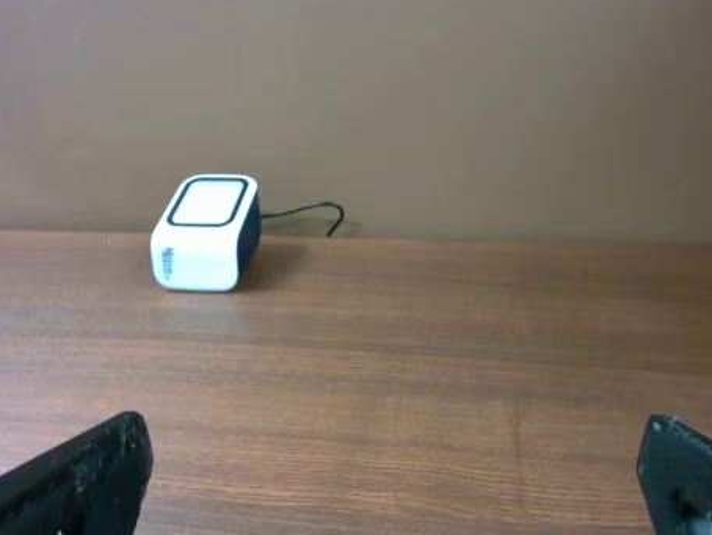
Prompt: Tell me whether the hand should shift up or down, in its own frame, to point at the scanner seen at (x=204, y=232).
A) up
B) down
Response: B

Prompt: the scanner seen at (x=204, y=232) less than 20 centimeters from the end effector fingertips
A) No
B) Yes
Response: A

